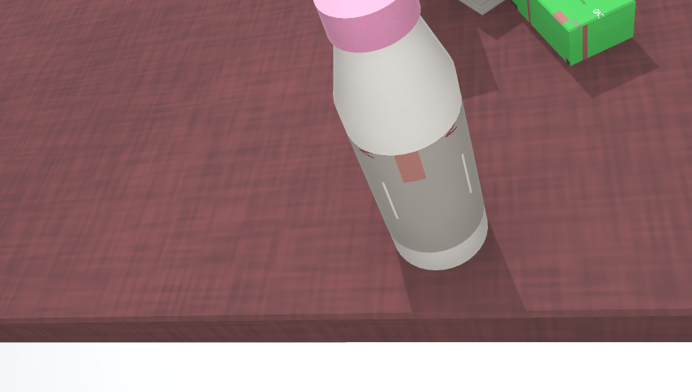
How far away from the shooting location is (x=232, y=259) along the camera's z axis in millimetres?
317

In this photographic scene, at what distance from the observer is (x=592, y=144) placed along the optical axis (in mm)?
296

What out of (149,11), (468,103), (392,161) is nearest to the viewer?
(392,161)

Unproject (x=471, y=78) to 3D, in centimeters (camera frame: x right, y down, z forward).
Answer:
(6.5, -6.1, 34.2)

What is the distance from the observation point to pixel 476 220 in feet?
0.877

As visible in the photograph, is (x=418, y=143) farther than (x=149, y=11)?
No

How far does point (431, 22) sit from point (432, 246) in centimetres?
16.5

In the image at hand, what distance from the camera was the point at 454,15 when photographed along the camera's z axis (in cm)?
37.5

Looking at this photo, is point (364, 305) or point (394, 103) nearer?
point (394, 103)

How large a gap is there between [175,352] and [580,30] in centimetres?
109.9

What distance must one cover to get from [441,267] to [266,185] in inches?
4.23

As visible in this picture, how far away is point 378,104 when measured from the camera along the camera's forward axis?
0.205 meters

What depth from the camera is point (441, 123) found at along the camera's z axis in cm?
21.6

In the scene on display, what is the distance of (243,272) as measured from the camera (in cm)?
31.0

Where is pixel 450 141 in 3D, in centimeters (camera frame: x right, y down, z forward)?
(3.6, -1.9, 22.4)

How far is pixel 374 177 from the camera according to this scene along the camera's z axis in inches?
9.39

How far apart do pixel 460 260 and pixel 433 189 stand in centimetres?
5.4

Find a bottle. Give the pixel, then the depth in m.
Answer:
(407, 127), 0.210 m
